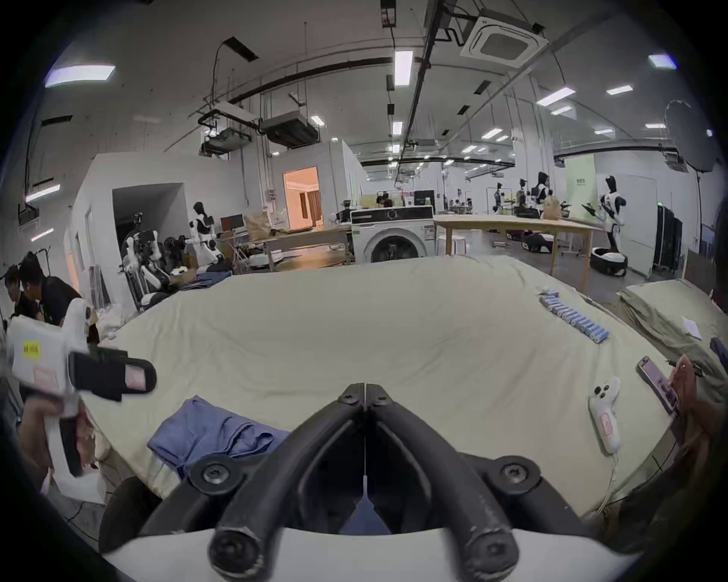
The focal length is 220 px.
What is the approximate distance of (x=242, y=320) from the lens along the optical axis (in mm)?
603

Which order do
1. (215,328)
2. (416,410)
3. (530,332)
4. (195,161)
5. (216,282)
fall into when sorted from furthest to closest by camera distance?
1. (195,161)
2. (216,282)
3. (215,328)
4. (530,332)
5. (416,410)

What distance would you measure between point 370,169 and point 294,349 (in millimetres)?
8301

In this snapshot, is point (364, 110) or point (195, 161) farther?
point (364, 110)

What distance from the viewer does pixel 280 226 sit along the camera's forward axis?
76.50 inches

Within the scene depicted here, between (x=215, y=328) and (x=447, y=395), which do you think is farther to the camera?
(x=215, y=328)

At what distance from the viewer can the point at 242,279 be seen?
1.12 meters

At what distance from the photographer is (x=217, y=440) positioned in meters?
0.22

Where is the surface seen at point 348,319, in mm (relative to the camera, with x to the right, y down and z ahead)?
(-41, 75, 562)

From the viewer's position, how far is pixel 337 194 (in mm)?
5917

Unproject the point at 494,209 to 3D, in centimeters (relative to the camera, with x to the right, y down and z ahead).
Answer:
(387.5, -242.3, 536.1)

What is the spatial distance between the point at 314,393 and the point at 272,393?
77mm

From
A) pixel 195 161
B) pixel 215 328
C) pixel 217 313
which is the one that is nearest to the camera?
pixel 215 328

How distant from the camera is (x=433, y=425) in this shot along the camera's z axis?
24.8 cm

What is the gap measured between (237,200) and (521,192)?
24.468 feet

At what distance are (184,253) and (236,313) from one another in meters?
4.84

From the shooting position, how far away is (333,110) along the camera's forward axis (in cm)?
607.2

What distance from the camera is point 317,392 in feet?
1.08

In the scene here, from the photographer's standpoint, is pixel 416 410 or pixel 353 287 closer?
pixel 416 410

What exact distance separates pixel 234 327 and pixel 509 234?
18.587 ft

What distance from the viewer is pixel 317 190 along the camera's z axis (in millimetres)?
6065

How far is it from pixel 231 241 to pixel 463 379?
5097mm

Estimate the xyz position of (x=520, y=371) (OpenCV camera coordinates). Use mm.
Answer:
(280, 143, 302)
